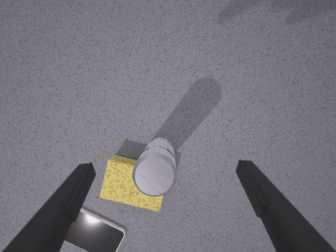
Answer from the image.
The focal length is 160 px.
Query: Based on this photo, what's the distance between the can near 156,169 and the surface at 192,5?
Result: 30.5 cm
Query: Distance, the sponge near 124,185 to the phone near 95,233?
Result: 13.8 cm
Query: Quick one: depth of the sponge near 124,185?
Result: 28.2 cm
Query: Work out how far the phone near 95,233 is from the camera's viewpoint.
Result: 32.3 cm
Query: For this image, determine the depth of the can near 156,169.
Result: 18.5 cm
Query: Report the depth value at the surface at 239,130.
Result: 31.7 cm
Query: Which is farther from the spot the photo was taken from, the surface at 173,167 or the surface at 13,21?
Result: the surface at 13,21
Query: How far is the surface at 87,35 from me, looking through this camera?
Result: 30.4 cm
